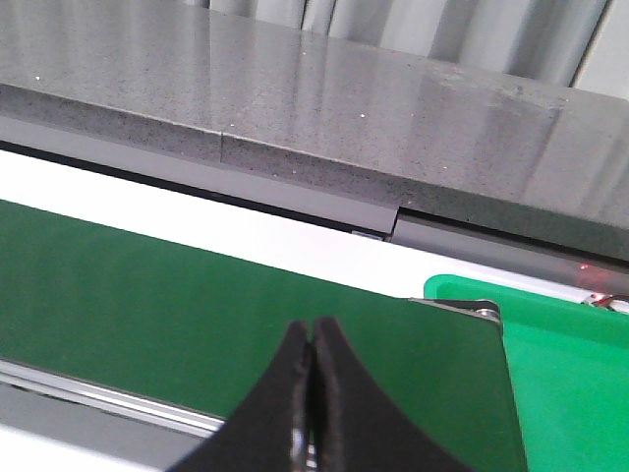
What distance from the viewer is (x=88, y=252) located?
15.49 inches

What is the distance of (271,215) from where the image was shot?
61.1 centimetres

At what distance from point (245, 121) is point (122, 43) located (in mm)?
319

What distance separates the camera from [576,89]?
1.056m

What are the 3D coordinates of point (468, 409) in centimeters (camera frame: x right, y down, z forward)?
(10.4, 12.3, 32.4)

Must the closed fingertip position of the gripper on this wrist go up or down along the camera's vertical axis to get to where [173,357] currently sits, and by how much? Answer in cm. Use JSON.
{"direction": "down", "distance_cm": 5.6}

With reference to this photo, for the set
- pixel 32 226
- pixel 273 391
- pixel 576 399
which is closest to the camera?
pixel 273 391

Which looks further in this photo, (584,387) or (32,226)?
(584,387)

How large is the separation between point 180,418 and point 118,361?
0.056 meters

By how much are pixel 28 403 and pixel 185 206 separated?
306mm

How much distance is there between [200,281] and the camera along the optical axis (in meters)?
0.386

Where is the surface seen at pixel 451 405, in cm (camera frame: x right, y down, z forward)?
(9.4, 12.1, 32.5)

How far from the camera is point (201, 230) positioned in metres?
0.560

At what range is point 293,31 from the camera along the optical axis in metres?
1.057

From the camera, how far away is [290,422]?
72mm

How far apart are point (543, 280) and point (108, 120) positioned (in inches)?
21.97

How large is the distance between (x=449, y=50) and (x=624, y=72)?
1.194 ft

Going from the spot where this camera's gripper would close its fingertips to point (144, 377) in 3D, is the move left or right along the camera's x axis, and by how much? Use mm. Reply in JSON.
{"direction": "left", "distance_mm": 107}

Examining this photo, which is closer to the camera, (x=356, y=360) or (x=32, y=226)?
(x=356, y=360)

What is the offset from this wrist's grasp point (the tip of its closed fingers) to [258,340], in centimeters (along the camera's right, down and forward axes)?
(-4.0, 5.1, 22.8)

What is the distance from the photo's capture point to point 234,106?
0.638m

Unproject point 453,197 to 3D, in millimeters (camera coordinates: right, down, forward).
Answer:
(162, -31, 552)

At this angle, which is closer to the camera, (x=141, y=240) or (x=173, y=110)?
(x=141, y=240)

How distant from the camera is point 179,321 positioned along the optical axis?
34.8 centimetres

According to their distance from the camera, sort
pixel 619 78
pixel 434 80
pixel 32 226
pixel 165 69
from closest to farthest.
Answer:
pixel 32 226 < pixel 165 69 < pixel 434 80 < pixel 619 78

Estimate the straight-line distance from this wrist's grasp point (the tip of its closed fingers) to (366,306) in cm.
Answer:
28.2

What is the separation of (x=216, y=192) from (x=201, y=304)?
0.275 m
